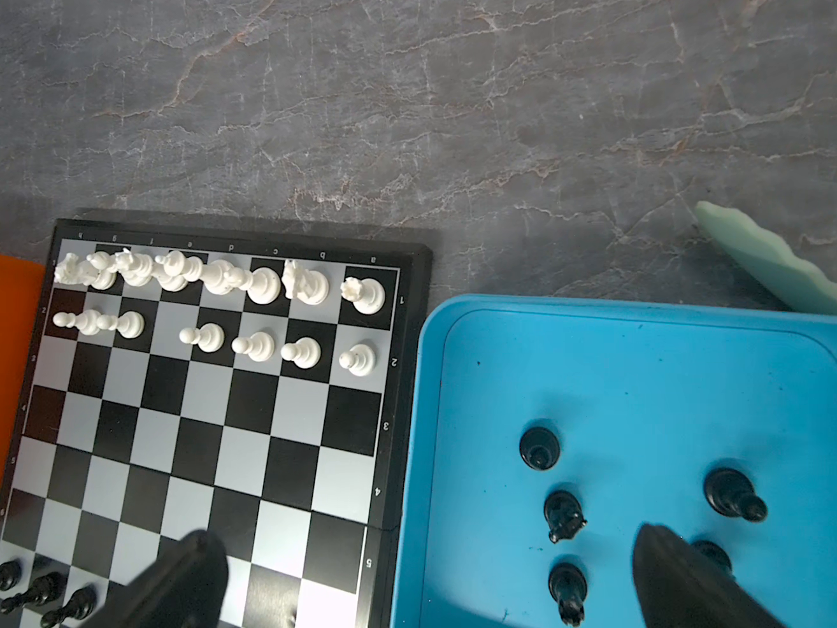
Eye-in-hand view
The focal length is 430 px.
- Suppose each object is pasted where the other one was. Is the white pawn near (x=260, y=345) now to the right or left of the black chessman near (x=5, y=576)?
A) right B) left
- B
- Which side of the black chessman needs a block so the white pawn can't slide sideways into it, left or right, from the camera's view?
A) right B) left
- A
- Which side edge of the image is the board near (x=167, y=438) not close to, right or left?
A) left B) right
- B
